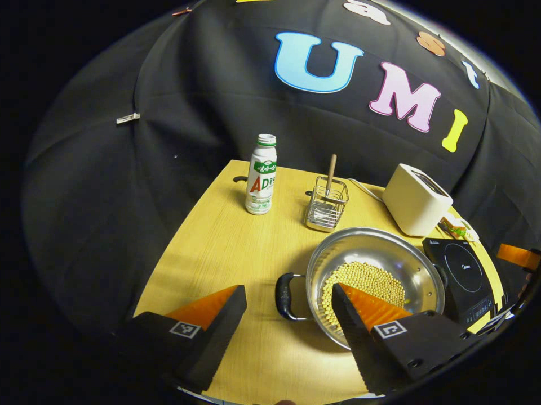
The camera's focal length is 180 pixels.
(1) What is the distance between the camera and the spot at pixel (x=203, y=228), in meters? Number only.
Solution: 0.368
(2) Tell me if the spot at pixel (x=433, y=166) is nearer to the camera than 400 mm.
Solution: No.
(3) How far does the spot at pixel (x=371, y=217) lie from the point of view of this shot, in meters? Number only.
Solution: 0.486
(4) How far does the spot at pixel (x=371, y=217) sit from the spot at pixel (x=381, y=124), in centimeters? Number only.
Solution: 47.5
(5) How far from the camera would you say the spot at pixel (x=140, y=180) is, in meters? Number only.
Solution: 0.604
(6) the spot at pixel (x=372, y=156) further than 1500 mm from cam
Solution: No.
